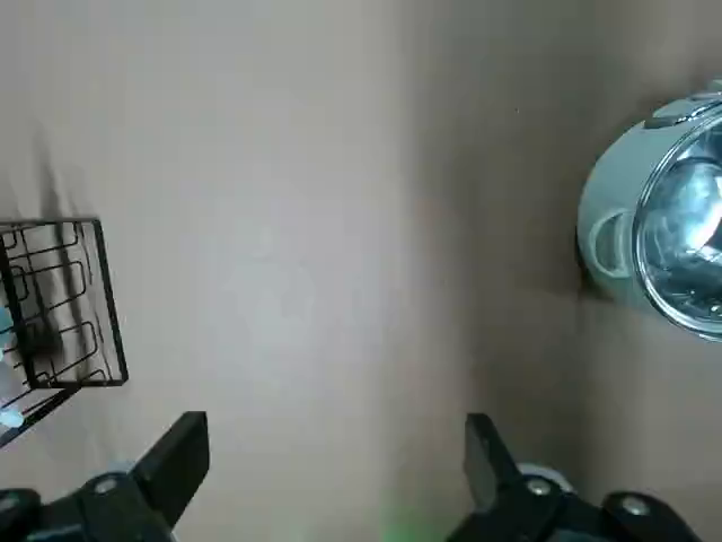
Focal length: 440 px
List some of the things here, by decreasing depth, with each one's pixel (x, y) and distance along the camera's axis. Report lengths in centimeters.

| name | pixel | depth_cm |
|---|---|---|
| black wire rack | [55, 288] | 57.9 |
| white pot with glass lid | [669, 221] | 53.4 |
| light blue plastic object | [10, 416] | 49.8 |

